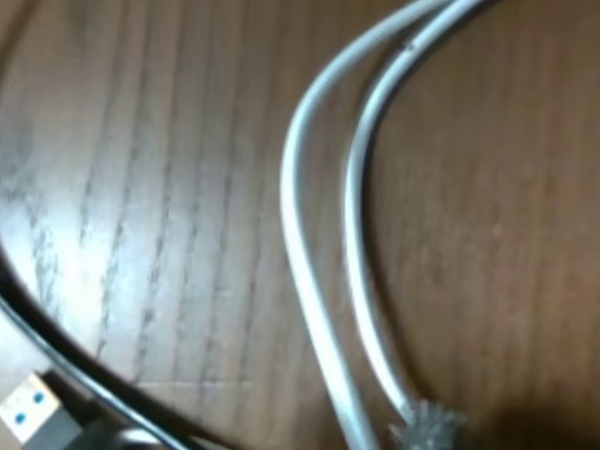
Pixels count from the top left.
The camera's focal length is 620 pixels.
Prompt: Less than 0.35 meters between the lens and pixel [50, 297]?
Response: yes

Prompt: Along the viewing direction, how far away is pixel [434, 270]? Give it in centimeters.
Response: 12.3 centimeters

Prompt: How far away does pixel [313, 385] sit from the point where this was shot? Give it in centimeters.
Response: 12.7 centimeters

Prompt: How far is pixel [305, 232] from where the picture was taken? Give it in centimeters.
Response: 12.9 centimeters

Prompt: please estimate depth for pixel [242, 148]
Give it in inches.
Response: 5.2 inches

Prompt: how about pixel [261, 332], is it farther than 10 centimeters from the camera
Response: yes

